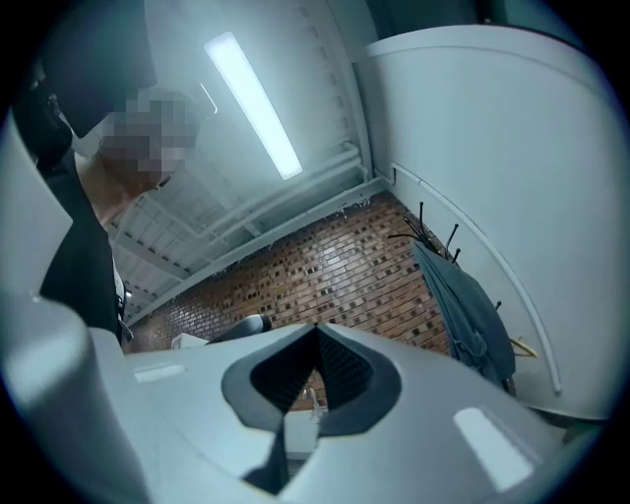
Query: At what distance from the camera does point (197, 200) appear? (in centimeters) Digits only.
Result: 149.3
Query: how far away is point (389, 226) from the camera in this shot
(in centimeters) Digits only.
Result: 132.6
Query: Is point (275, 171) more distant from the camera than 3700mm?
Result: No
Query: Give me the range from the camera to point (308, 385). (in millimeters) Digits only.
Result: 861
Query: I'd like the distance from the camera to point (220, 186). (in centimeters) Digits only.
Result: 139.8
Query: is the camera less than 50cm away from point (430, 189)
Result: No
